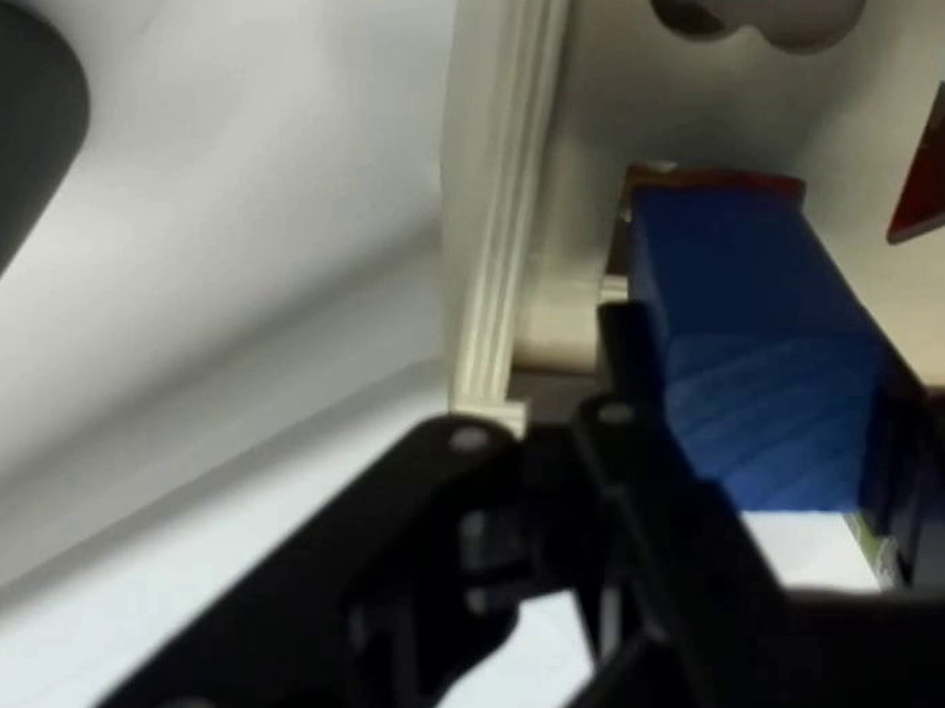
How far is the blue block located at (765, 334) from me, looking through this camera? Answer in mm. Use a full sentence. The distance between the lens and the blue block located at (765, 334) is 141mm.
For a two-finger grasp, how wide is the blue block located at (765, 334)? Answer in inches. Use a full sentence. To grasp the blue block located at (765, 334), the gripper must open about 1.3in.
